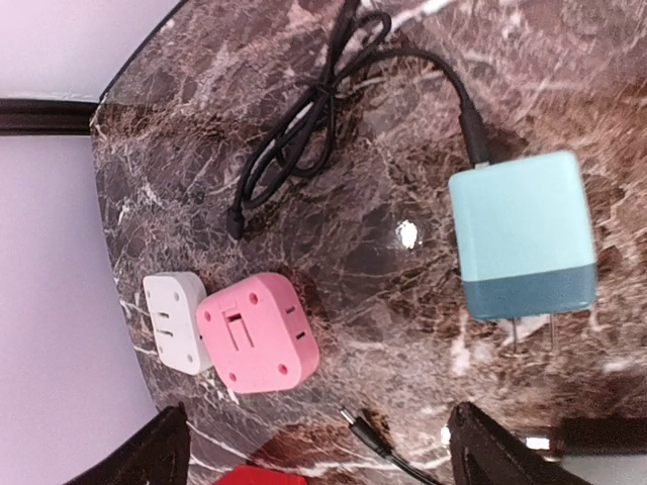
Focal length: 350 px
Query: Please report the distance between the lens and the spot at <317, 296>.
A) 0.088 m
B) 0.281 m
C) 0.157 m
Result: C
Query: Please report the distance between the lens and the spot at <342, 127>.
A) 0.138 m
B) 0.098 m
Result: A
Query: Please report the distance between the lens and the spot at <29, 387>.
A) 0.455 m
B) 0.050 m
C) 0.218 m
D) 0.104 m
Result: C
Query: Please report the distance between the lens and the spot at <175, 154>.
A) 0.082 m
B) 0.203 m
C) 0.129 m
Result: B
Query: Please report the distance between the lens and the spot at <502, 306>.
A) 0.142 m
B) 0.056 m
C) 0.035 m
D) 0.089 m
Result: D
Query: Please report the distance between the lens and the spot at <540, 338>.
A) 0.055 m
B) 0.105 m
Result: B
